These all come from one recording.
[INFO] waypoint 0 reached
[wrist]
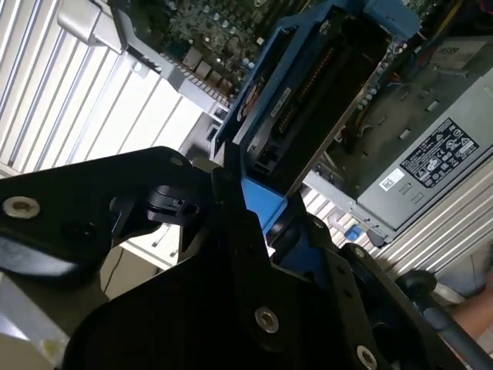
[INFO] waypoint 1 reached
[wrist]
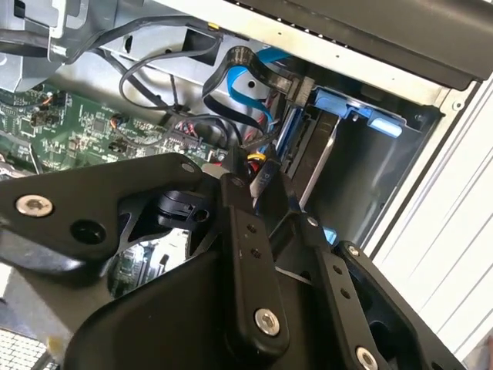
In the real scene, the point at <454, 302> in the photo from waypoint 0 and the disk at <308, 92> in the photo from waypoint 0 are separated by 91.4 cm, point to point.
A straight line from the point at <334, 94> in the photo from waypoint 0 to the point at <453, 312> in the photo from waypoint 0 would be 90.1 cm long.
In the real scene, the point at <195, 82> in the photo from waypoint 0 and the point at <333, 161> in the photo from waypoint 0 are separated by 21.6 cm, point to point.
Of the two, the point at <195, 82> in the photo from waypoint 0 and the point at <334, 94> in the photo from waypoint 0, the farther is the point at <195, 82> in the photo from waypoint 0.
